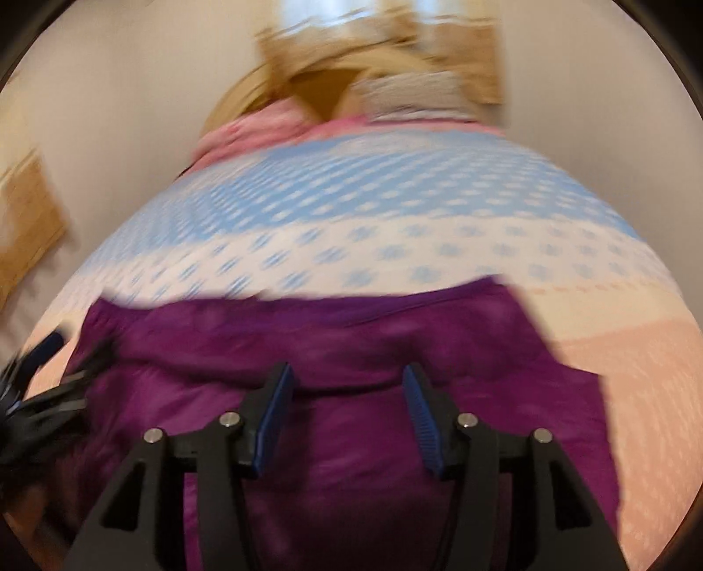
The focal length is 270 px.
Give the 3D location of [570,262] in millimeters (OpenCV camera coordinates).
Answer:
(293, -48, 256)

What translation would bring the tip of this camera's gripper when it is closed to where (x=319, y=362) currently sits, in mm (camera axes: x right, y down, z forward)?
(-15, -2, 21)

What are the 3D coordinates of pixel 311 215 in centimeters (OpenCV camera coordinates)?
(-5.2, -13.8, 42.6)

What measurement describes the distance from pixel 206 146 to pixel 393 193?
113.5 cm

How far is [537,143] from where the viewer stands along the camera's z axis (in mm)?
1203

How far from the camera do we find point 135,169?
144.4 centimetres

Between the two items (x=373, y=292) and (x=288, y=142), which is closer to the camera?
(x=373, y=292)

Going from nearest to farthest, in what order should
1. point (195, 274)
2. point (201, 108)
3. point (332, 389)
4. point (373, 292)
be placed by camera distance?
point (332, 389)
point (373, 292)
point (195, 274)
point (201, 108)

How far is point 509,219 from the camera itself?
13.46 inches

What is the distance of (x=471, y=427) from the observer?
6.8 centimetres

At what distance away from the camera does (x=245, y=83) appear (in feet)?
3.89

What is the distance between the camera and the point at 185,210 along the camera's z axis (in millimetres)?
621

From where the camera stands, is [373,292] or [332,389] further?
[373,292]

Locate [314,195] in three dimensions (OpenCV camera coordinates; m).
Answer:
(-0.054, -0.201, 0.490)

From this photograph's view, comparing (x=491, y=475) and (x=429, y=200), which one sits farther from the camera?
(x=429, y=200)

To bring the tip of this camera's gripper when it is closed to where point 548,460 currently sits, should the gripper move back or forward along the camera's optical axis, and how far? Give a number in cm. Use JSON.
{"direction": "back", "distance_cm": 7.9}

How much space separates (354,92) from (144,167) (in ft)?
5.53

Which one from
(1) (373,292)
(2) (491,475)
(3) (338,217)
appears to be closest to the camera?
(2) (491,475)

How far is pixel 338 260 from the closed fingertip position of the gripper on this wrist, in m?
0.21

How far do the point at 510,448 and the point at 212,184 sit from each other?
0.93 meters

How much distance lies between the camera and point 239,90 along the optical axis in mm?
1216

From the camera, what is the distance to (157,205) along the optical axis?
0.78 metres

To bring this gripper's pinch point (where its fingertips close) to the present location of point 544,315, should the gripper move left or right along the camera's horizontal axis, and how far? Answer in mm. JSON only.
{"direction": "right", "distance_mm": 198}

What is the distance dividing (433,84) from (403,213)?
48.79 inches

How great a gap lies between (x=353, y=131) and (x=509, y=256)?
3.239ft

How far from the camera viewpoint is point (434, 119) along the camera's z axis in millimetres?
1027

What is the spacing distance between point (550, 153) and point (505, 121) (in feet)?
1.31
